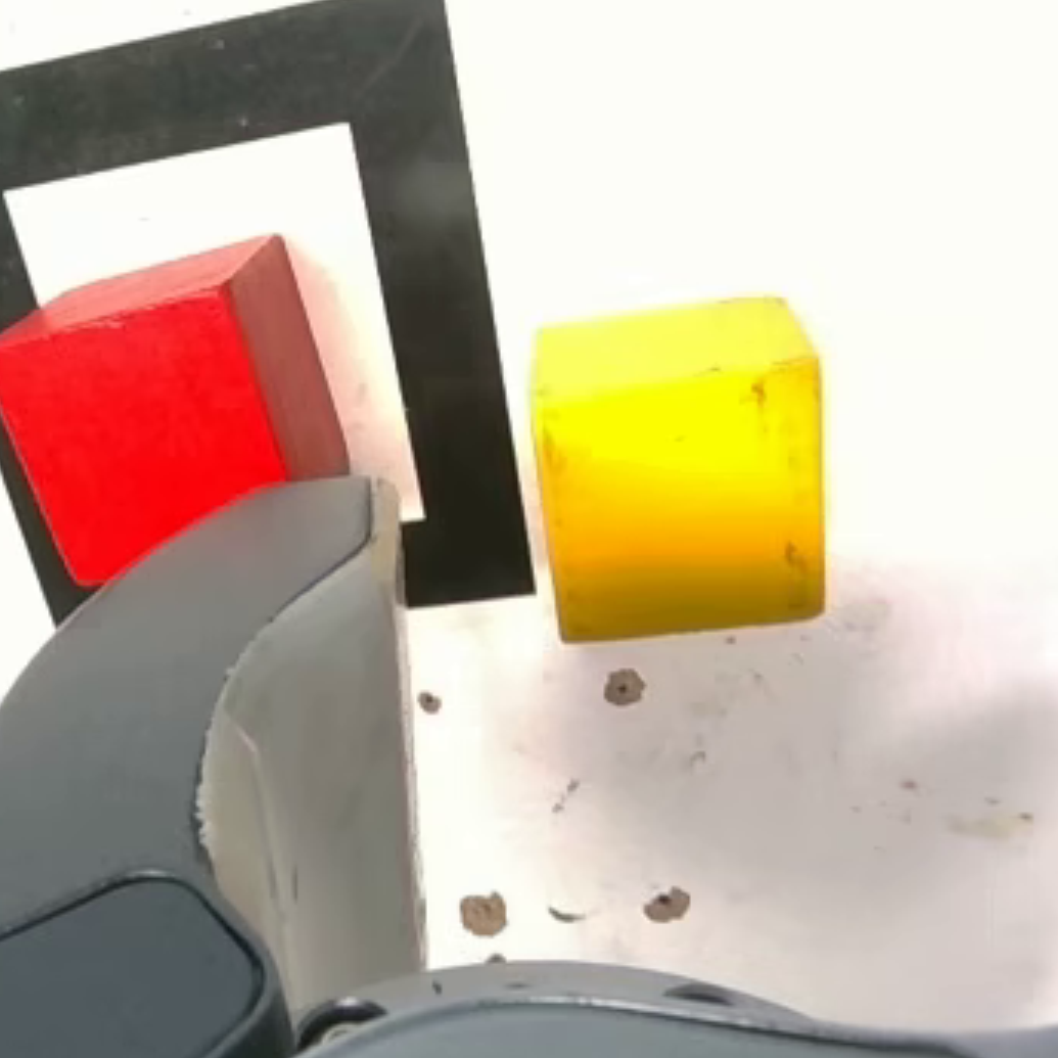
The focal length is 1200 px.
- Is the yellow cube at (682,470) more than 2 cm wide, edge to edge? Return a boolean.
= true
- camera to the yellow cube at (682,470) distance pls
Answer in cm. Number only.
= 16.9
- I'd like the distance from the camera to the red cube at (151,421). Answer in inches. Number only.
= 7.0
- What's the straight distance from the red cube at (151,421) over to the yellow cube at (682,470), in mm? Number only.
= 77
